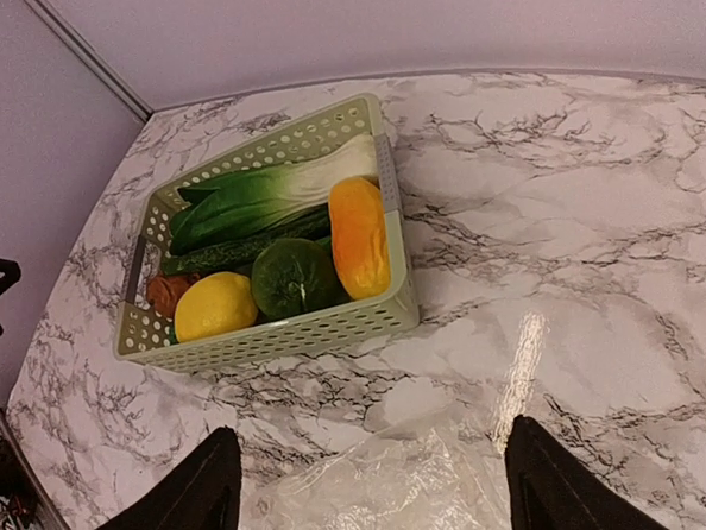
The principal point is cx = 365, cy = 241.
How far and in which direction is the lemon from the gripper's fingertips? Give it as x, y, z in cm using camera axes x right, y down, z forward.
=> [-12.3, 0.0, 22.7]
